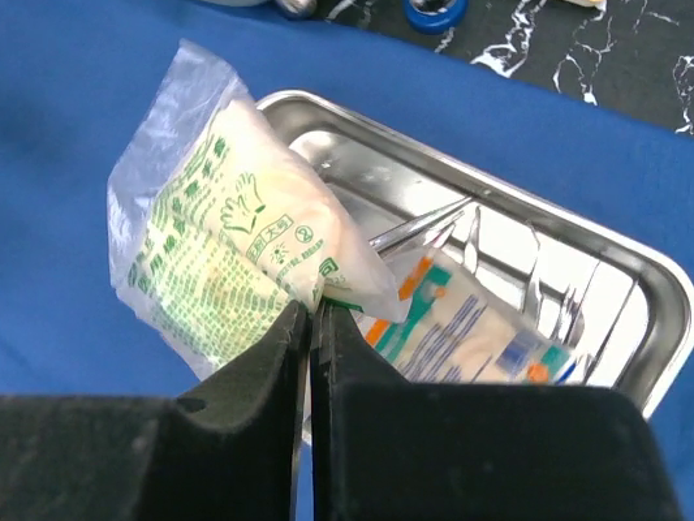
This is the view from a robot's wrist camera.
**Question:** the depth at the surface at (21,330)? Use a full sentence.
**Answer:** The estimated depth of the surface at (21,330) from the camera is 0.373 m.

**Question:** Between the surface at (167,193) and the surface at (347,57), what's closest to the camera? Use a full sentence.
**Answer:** Looking at the surface at (167,193) and the surface at (347,57), the camera sits closer to the surface at (167,193).

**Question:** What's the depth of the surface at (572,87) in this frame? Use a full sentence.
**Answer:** Judging by eye, the surface at (572,87) is 0.276 m from the camera.

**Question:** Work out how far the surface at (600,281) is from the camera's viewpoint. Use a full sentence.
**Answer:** Looking through the camera, the surface at (600,281) is about 0.260 m away.

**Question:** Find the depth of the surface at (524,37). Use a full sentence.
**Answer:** The estimated depth of the surface at (524,37) from the camera is 0.286 m.

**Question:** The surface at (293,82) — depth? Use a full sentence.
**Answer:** The camera sees the surface at (293,82) at a depth of 0.321 m.

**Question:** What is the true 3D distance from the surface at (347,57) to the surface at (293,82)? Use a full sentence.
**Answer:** From the surface at (347,57) to the surface at (293,82) it is 0.037 m.

